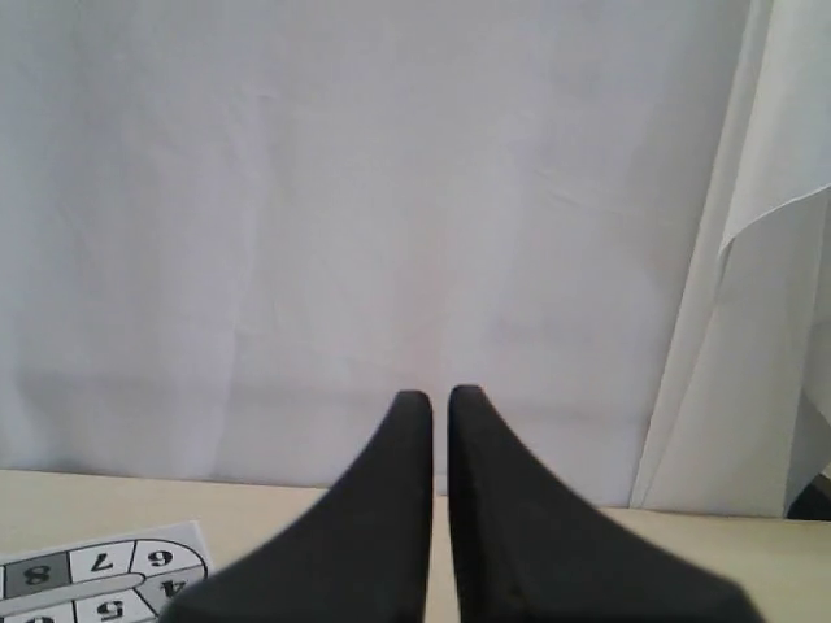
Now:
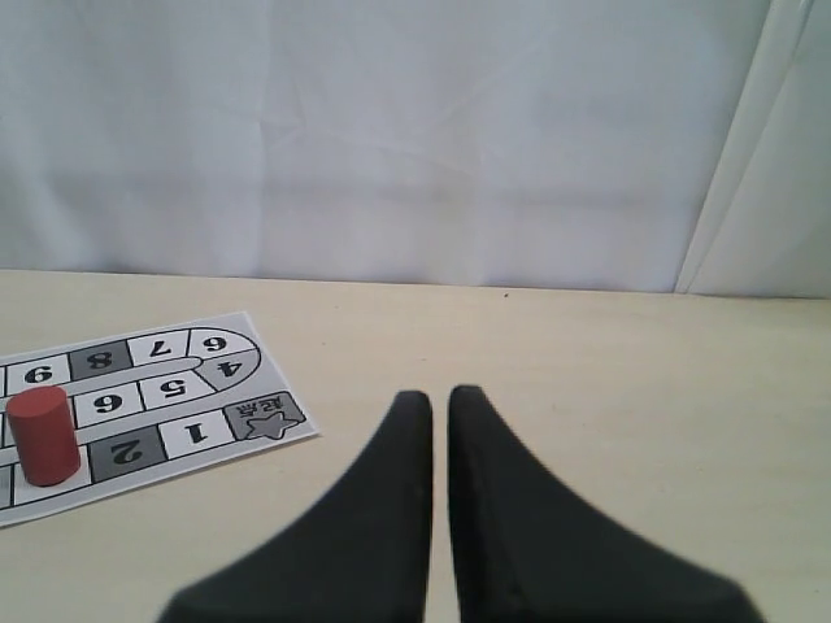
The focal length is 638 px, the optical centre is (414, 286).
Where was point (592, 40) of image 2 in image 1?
[538, 273]
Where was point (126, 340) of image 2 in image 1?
[68, 552]
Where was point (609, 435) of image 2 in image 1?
out of view
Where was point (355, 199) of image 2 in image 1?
[318, 404]
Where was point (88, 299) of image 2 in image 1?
[37, 502]
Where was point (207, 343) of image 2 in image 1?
[152, 557]
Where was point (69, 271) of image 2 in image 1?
[21, 470]
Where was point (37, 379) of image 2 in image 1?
out of view
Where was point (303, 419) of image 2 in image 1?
out of view
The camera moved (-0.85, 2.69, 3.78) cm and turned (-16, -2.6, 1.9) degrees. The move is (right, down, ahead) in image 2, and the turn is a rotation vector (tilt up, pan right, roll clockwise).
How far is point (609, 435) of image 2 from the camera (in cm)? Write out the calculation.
Match in image 1: out of view, so can't triangulate
Depth ≈ 48.6 cm
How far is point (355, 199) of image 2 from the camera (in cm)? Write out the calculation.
Match in image 1: (318, 404)
Lens distortion: small
With the camera's turn undone = (318, 404) rotated by (16, 2.6, -1.9) degrees = (350, 227)
Shift in y = 227 - 199 = 28 px
Pixels from centre = 227 - 286 = -59 px
Depth = (focal length · move down - pixels from centre · move ahead) / shift = (638 · 2.69 - (-59) · 3.78) / 28 = (1716.22 - (-223.02)) / 28 = 1939.24 / 28 = 69.3 cm
